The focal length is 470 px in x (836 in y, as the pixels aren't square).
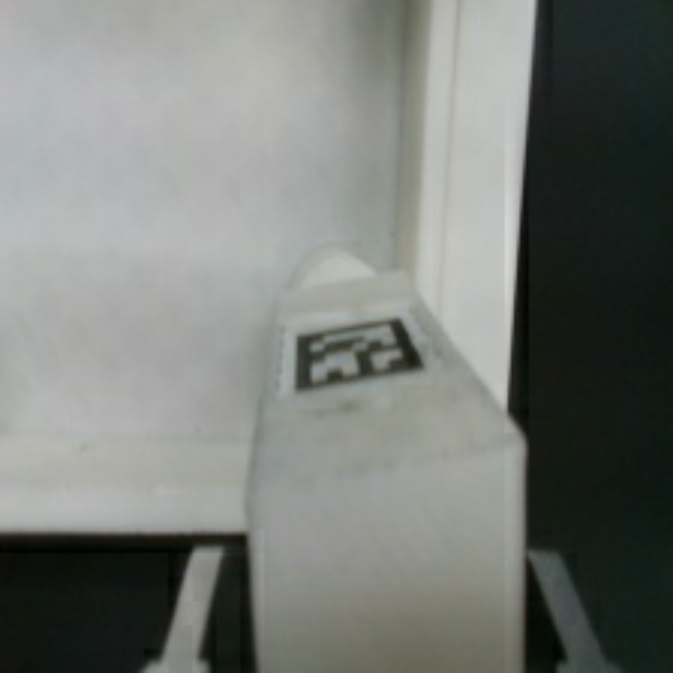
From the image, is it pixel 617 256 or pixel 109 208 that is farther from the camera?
pixel 617 256

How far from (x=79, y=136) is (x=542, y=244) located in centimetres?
14.5

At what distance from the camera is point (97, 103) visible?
0.14 m

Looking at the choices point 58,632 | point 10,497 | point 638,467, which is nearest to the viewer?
point 10,497

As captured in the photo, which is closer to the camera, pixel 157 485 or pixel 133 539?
pixel 157 485

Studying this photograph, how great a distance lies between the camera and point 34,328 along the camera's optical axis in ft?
0.46

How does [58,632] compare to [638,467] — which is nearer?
[58,632]

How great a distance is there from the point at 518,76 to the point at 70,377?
13.6 cm

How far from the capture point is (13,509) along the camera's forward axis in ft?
0.41

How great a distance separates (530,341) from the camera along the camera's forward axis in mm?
163

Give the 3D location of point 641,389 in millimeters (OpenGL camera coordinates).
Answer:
(108, -12, -172)

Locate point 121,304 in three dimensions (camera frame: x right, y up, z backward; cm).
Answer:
(-6.5, 0.4, -14.2)

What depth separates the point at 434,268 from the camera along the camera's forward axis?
0.418 feet

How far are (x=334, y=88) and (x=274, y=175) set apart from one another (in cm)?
2.4

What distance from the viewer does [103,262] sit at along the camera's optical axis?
0.14 meters

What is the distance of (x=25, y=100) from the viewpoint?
133 mm

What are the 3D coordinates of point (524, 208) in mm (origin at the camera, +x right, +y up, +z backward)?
(61, 23, -158)

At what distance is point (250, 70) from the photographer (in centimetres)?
14.1

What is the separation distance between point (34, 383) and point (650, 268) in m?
0.20

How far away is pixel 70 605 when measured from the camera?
149 millimetres

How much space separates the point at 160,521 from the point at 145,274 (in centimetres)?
4.2

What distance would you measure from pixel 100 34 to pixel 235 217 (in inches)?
1.82

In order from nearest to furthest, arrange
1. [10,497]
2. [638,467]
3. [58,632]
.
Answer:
[10,497]
[58,632]
[638,467]
